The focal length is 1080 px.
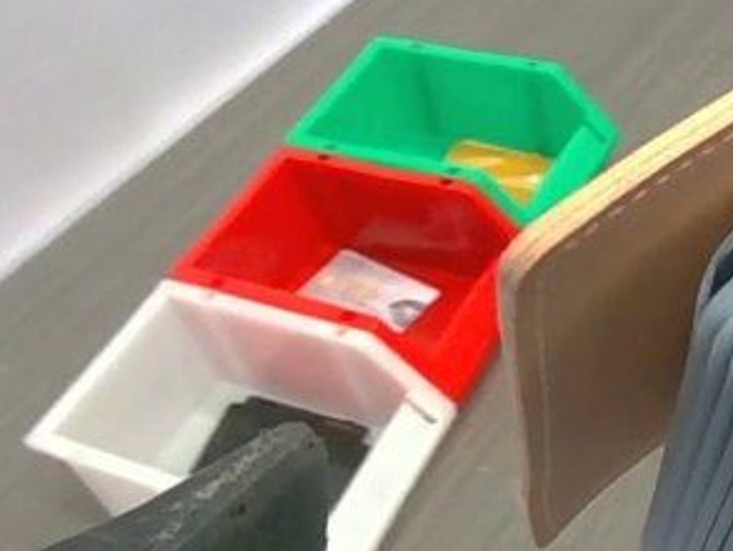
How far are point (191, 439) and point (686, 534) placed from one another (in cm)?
57.2

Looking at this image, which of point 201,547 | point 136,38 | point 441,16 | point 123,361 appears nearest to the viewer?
point 201,547

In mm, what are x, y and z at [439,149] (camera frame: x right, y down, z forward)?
(55, -92, 800)

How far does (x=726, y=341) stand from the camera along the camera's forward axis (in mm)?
98

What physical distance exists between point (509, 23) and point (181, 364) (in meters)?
0.412

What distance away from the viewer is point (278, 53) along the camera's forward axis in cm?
94.8

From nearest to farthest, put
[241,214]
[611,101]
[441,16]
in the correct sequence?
[241,214], [611,101], [441,16]

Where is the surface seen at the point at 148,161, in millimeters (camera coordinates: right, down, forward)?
(-158, -85, 882)

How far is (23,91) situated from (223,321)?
0.274m

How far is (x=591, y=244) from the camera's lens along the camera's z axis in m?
0.101

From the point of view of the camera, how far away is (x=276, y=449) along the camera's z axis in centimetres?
13.7

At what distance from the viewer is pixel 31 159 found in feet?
2.747

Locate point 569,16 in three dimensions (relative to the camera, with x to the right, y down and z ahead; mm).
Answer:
(167, -213, 885)

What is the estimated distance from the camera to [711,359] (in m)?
0.100

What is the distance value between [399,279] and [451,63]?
155 millimetres

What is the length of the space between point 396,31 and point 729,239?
0.848 meters

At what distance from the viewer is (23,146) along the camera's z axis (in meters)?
0.831

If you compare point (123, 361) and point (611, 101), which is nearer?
point (123, 361)

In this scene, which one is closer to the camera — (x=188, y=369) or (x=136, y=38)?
(x=188, y=369)

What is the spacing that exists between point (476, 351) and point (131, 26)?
1.324ft

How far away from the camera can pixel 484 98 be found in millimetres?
756

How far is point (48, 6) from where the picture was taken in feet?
2.663

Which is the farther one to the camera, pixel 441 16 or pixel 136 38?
pixel 441 16
